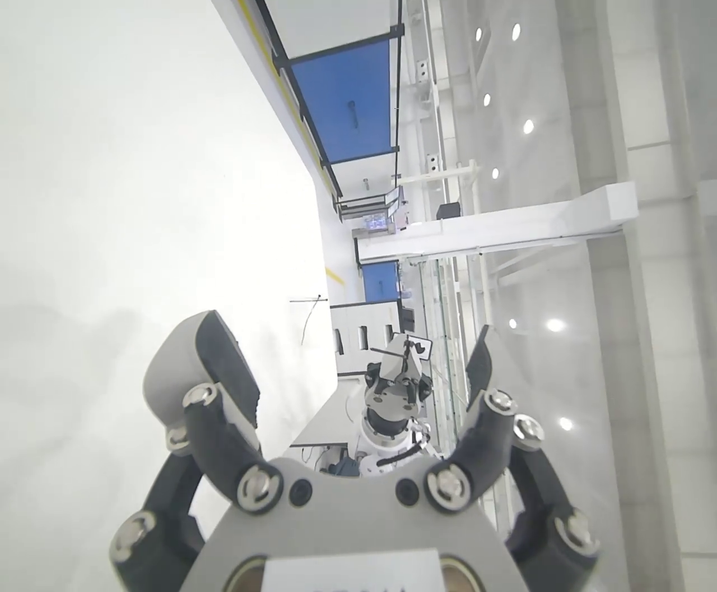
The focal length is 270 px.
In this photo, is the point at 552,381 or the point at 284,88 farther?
the point at 552,381

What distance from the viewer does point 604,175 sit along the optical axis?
2169 millimetres

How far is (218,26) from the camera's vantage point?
315 millimetres

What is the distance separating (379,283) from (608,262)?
2.88 meters

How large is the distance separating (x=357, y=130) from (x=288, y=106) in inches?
31.34

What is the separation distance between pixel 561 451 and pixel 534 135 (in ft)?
12.05

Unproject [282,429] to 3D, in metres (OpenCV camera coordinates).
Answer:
(-0.102, 0.180, 0.398)

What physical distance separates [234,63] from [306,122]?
100.14 inches

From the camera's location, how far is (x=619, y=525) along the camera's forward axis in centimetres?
220.1

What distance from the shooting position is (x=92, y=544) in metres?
0.13

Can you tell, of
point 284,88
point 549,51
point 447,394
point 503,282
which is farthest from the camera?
point 447,394

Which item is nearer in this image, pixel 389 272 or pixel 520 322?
pixel 520 322

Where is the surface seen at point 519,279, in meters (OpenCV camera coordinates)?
(2.333, -0.441, 3.515)

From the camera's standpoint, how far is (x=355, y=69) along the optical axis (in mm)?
1916

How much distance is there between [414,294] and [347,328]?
3694mm

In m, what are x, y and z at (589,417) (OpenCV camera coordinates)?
(2.477, 1.084, 2.570)

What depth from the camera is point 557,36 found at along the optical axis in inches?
95.14

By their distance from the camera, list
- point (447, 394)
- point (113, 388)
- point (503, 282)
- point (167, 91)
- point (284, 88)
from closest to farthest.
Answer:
point (113, 388) → point (167, 91) → point (284, 88) → point (503, 282) → point (447, 394)

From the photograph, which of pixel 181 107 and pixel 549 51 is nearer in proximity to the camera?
pixel 181 107

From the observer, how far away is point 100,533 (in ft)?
0.46

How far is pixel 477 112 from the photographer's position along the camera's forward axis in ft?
12.80

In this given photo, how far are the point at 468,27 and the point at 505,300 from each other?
4.22 m

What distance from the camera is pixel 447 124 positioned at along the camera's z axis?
412.1 centimetres
